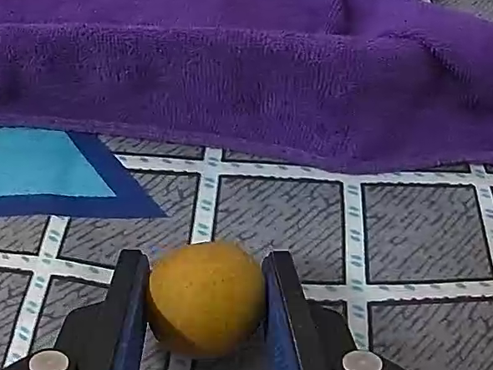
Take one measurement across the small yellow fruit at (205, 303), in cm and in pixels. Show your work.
True size ≈ 2.4 cm
Opposite edges: (205, 243), (205, 357)
Size in pixels = 357 - 243 = 114 px
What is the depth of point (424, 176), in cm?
14.8
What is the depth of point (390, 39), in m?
0.135
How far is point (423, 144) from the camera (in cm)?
14.7
